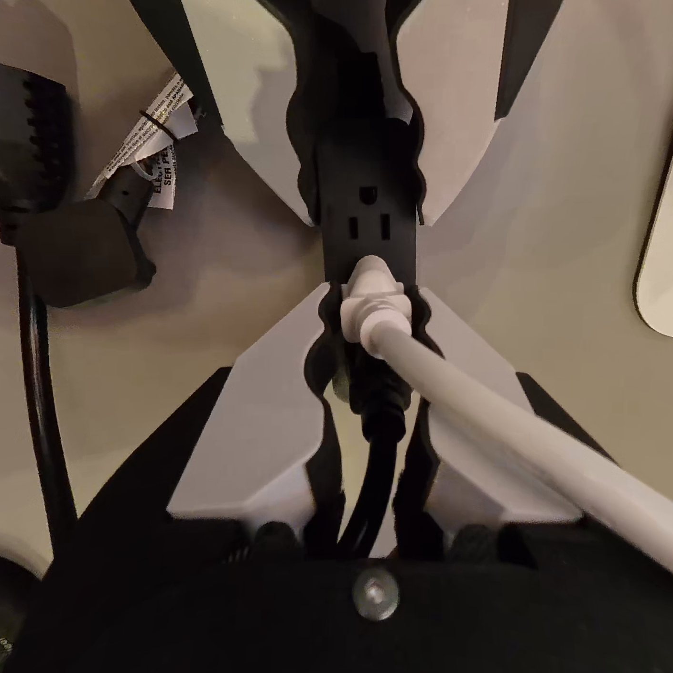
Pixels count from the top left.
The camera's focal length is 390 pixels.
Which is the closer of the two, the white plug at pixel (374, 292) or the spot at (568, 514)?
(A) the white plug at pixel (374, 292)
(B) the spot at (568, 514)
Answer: (B)
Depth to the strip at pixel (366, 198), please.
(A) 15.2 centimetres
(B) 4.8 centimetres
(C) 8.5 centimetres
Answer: (A)
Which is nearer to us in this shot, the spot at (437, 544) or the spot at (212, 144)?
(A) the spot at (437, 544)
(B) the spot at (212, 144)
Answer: (B)
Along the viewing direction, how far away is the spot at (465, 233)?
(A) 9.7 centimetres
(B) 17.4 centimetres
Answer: (B)
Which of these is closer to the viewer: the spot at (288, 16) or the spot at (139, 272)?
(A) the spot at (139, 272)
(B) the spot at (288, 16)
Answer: (B)
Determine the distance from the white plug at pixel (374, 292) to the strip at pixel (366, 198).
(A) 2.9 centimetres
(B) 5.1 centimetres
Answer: (B)
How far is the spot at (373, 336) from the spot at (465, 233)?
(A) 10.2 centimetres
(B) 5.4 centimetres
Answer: (A)
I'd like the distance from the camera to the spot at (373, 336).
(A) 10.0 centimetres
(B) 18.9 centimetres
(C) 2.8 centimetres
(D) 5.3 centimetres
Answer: (A)
